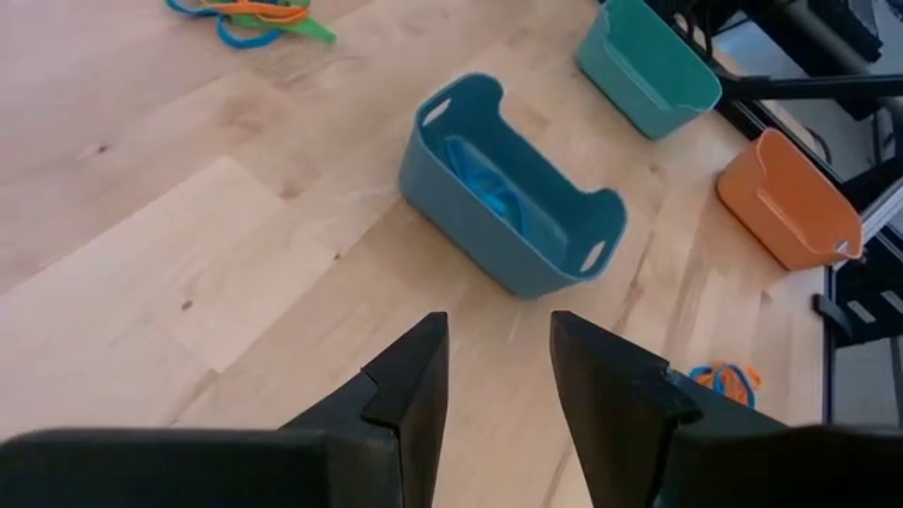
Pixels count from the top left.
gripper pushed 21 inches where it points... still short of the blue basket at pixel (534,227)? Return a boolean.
false
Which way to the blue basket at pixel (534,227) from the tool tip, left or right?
right
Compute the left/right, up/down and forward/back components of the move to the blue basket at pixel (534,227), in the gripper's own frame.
right: 2.0 inches / down: 1.8 inches / forward: 9.9 inches
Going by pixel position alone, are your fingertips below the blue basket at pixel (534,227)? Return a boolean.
true
